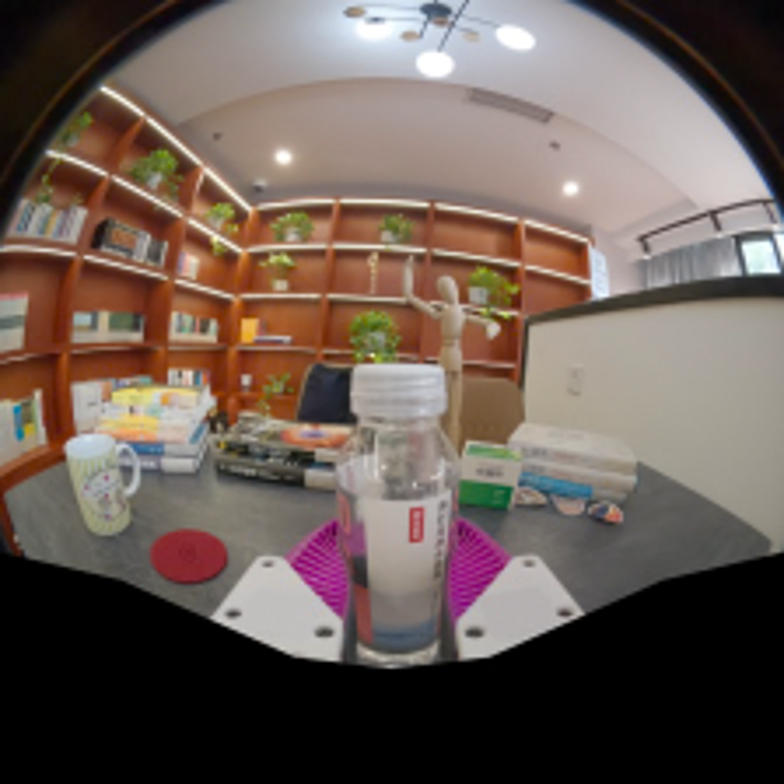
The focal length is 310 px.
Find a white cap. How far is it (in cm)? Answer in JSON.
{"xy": [376, 390], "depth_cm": 10.3}
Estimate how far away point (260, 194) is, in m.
2.143
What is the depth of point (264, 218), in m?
2.308
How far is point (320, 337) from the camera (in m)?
2.286
